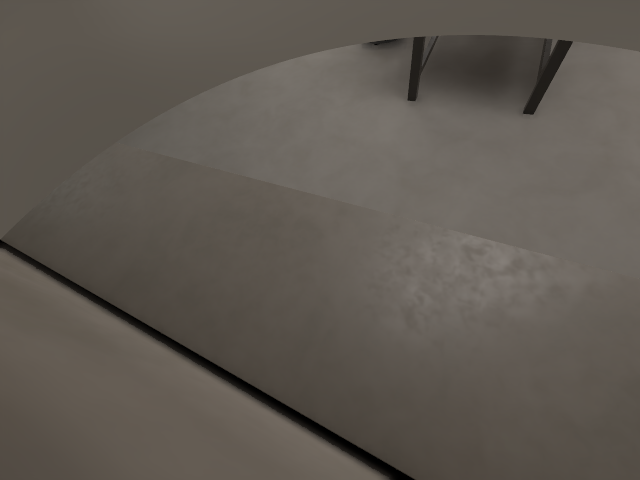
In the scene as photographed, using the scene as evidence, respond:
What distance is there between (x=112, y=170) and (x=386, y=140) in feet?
6.057

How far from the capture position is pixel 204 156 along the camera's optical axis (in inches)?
99.95

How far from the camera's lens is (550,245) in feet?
5.256

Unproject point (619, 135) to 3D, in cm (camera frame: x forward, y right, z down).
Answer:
(188.8, 202.4, -70.6)

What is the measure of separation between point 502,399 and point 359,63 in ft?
10.275

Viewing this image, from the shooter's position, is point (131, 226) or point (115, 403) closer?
point (115, 403)

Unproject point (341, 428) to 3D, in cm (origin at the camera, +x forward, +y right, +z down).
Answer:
(54.9, 4.2, 37.1)

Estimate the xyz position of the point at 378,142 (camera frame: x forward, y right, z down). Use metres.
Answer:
(2.247, 0.471, -0.784)

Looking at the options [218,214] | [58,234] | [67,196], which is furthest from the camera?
[67,196]

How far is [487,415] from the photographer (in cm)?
52.0

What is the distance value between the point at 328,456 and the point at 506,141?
232.8cm

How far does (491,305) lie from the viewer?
61.3cm

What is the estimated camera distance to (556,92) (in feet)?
7.159

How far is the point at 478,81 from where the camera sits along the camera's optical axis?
7.880 feet

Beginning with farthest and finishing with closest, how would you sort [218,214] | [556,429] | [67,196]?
[67,196], [218,214], [556,429]

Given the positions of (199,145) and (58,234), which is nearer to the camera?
(58,234)

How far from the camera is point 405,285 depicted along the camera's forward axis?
66.8 centimetres

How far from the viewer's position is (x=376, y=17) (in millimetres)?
17

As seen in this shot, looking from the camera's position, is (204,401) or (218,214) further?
(218,214)

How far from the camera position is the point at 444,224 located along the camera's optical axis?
1.784 meters

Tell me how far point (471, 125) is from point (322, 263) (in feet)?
6.808

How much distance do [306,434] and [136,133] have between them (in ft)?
11.127

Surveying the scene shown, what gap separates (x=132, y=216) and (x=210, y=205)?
284mm
